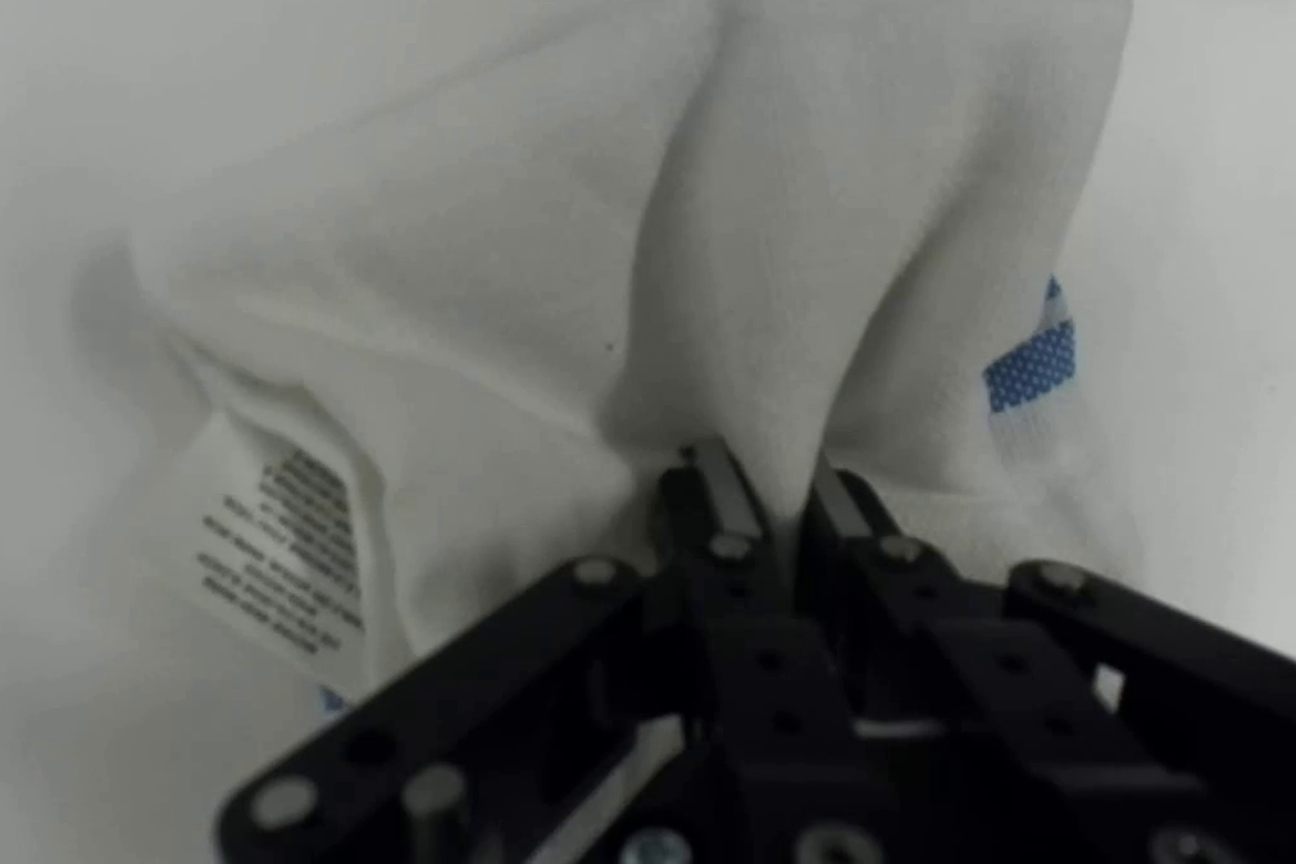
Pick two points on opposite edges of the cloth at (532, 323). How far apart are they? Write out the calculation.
Physical size ≈ 14.5 cm
Opposite edges: (196, 373), (1058, 247)
Size in the image = √((1058 − 196)² + (373 − 247)²) = 871 px
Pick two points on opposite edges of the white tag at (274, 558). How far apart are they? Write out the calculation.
Physical size ≈ 3.5 cm
Opposite edges: (232, 627), (331, 469)
Size in the image = √((331 − 232)² + (627 − 469)²) = 186 px
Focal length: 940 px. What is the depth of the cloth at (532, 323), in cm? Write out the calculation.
Distance from the camera = focal length × physical size ÷ size in the image = 940 × 14.5 ÷ 871 = 15.6 cm
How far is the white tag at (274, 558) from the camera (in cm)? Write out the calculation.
Distance from the camera = focal length × physical size ÷ size in the image = 940 × 3.5 ÷ 186 = 17.7 cm
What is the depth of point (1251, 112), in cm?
18.0
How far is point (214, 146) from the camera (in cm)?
16.1
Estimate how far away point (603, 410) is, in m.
0.168
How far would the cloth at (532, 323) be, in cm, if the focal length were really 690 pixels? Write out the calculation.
Distance from the camera = focal length × physical size ÷ size in the image = 690 × 14.5 ÷ 871 = 11.5 cm
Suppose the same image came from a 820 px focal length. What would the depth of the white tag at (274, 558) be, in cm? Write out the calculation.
Distance from the camera = focal length × physical size ÷ size in the image = 820 × 3.5 ÷ 186 = 15.4 cm
